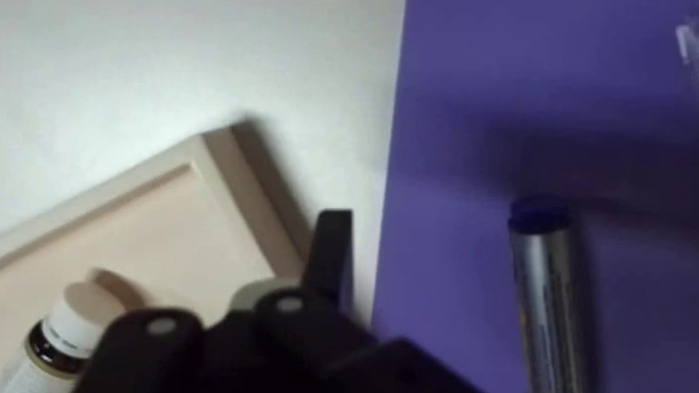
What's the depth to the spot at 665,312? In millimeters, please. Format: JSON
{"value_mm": 227}
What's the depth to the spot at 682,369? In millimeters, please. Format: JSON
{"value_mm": 230}
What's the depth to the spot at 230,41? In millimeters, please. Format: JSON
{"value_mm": 232}
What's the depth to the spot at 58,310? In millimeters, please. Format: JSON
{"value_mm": 236}
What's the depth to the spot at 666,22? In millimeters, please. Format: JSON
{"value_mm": 208}
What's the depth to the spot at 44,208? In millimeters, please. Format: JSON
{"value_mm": 254}
